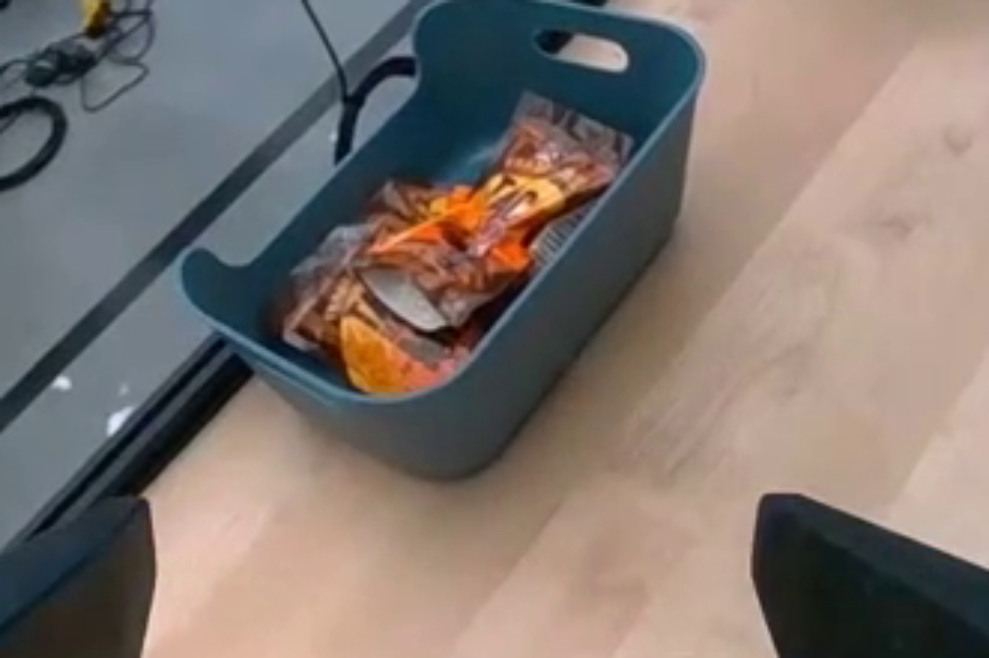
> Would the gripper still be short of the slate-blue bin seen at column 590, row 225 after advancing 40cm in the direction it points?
no
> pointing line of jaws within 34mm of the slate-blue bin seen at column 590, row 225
no
